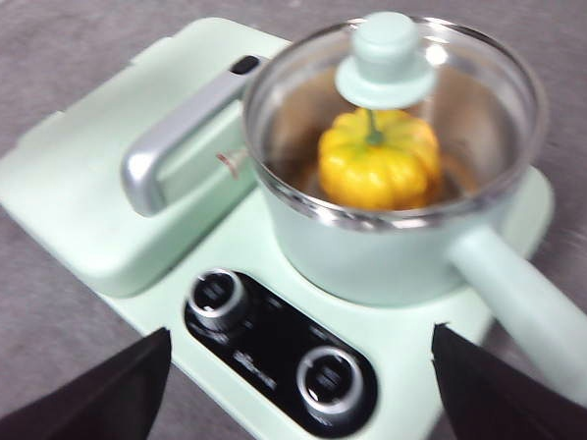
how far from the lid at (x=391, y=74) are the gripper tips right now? 14.2 cm
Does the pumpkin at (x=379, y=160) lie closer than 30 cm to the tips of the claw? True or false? true
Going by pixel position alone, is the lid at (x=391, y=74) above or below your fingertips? above
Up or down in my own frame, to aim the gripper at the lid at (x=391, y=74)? up
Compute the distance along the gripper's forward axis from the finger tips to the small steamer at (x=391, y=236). 8.7 cm
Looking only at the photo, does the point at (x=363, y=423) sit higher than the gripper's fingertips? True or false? false
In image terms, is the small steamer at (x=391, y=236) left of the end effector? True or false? false
